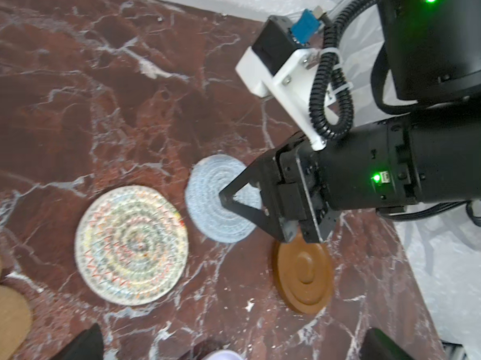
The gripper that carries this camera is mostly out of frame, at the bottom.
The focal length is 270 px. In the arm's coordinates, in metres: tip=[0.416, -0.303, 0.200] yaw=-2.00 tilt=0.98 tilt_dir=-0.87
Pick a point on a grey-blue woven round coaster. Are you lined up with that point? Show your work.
Grey-blue woven round coaster: at (225, 227)
Where the gripper would land if it went straight down: (112, 323)
Error right in the picture ≈ 0.113 m
Error up in the picture ≈ 0.095 m
Picture right, in the arm's axes = (cos(yaw), sin(yaw)) = (cos(-2.00), sin(-2.00)) = (-0.416, -0.909)
Picture up, in the arm's axes = (-sin(yaw), cos(yaw)) = (0.909, -0.416)
Move = error right · picture right + error up · picture up = 0.113 · (-0.416, -0.909) + 0.095 · (0.909, -0.416) = (0.039, -0.142) m
Target = tip + move = (0.416, -0.303) + (0.039, -0.142) = (0.455, -0.445) m
Distance to move = √(0.039² + (-0.142)²) = 0.147 m
Lined up (within 0.02 m)? 0.147 ≥ 0.02, so no
